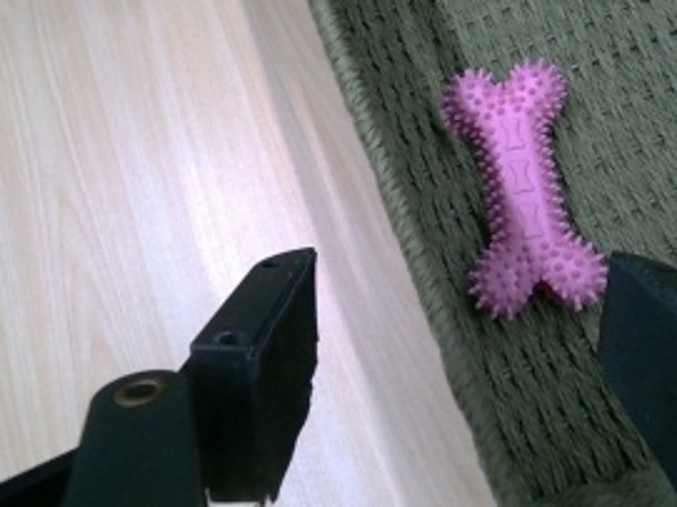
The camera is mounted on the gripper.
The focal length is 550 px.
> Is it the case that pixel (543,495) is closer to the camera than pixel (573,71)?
yes
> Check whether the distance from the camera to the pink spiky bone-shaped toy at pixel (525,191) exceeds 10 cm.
yes
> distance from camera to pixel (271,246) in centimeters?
The camera is 28.6 cm from pixel (271,246).
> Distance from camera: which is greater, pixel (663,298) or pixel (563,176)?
Pixel (563,176).
